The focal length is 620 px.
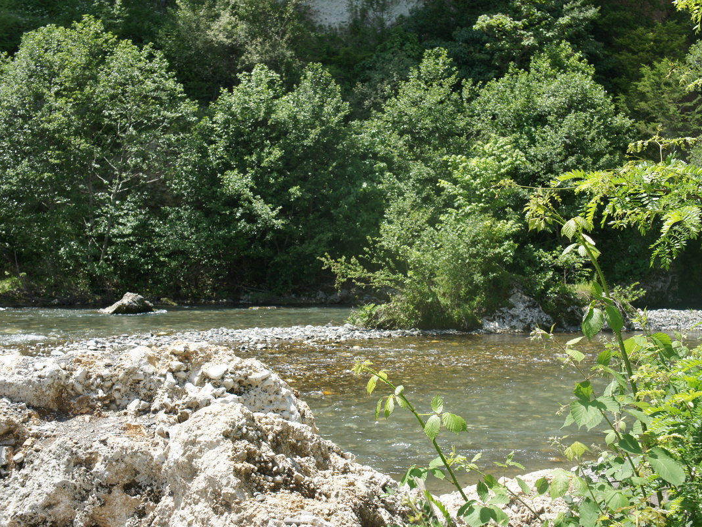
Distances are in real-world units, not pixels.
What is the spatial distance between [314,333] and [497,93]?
12739mm

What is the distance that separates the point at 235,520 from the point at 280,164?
19402mm

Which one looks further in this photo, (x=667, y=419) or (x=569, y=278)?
(x=569, y=278)

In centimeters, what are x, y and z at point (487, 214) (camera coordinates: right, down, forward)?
(356, -129, 1620)

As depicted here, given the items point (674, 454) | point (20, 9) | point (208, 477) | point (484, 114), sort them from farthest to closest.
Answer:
point (20, 9) → point (484, 114) → point (208, 477) → point (674, 454)

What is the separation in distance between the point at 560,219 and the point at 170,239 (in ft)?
63.0

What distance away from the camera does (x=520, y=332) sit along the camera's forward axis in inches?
556

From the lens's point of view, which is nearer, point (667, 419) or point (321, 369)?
point (667, 419)

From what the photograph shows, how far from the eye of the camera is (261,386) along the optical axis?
340cm

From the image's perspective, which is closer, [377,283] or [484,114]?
[377,283]

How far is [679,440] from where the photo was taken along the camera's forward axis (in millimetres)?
2066

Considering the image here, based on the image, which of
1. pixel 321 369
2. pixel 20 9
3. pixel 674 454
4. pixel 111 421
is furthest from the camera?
pixel 20 9

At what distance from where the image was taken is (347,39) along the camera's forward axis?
1244 inches

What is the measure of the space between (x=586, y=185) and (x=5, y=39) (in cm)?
2931

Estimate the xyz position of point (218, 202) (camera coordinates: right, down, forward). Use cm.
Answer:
(-444, -206, 2110)

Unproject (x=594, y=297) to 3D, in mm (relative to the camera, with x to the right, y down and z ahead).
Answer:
(775, 109, 1965)

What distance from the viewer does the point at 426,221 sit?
696 inches

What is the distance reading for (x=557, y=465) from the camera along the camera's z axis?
5114 mm

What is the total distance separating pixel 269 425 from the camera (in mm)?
2861

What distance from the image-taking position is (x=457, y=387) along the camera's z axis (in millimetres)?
8245

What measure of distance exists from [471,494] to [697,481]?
57.7 inches

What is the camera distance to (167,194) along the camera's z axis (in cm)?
2252

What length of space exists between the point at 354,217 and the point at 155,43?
42.2 feet
